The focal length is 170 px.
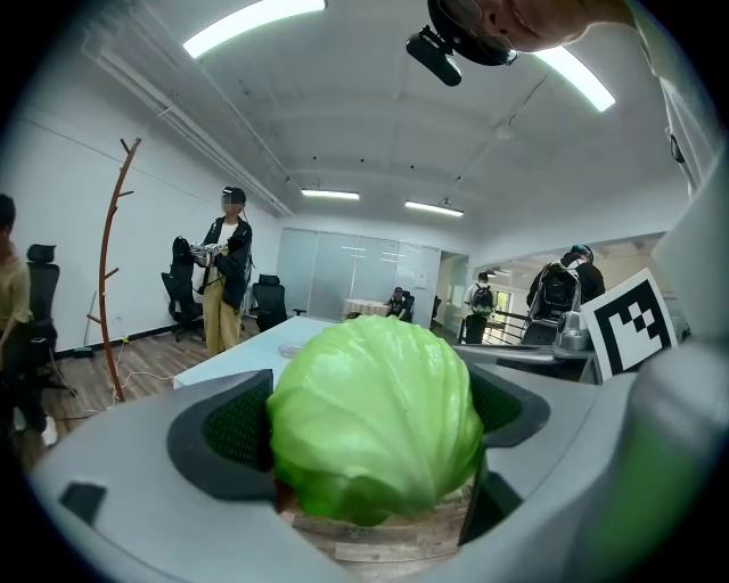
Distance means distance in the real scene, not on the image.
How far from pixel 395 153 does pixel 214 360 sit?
386.8 centimetres

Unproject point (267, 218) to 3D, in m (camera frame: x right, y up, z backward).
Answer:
(-2.410, 1.705, -3.659)

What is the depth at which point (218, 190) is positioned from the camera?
2173mm

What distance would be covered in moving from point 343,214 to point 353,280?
69.25 inches

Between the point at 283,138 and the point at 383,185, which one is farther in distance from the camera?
the point at 383,185

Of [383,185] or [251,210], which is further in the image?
[383,185]

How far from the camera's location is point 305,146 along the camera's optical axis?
278.2 centimetres

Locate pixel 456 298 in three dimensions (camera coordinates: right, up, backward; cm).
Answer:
(253.3, -30.0, -455.7)

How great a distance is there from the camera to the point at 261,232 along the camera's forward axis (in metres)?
3.572

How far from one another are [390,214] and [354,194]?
4.721 ft

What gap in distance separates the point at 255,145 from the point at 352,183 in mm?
2362

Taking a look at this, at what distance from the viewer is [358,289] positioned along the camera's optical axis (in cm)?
429.9

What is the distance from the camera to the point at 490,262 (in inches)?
140.52

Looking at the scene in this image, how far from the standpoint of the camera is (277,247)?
4.290m

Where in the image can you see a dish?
[293, 350]

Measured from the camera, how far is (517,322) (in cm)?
281.6

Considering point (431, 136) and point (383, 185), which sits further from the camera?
point (383, 185)

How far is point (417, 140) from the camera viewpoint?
2.372 m
